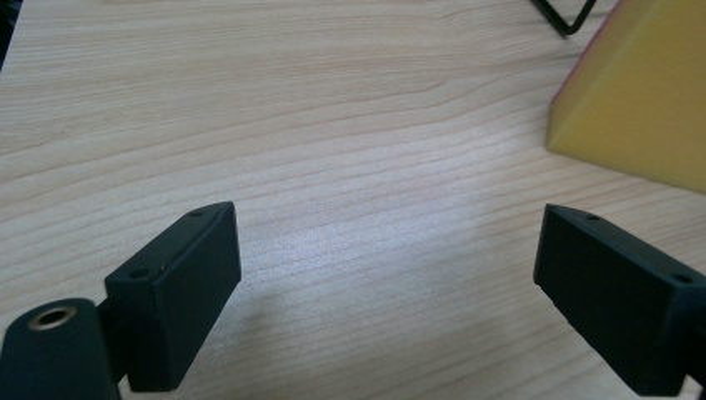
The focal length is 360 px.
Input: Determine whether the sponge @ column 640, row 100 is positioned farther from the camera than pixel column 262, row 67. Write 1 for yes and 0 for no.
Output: 0
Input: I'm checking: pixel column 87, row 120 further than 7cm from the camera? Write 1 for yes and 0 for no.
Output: 1
